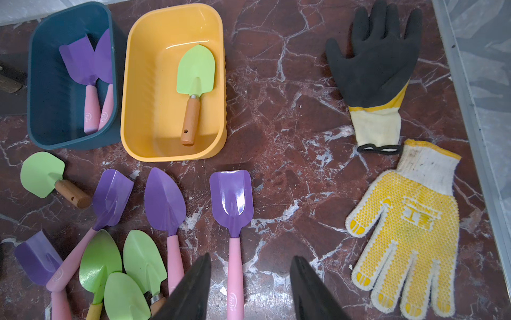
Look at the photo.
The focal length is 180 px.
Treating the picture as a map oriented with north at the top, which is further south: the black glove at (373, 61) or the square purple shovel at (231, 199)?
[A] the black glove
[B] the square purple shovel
B
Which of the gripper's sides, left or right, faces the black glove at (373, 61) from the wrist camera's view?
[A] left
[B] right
B
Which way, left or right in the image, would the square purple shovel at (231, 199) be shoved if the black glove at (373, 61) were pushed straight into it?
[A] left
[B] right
A
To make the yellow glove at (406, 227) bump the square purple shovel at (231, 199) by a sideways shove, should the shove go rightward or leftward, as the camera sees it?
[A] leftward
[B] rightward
A
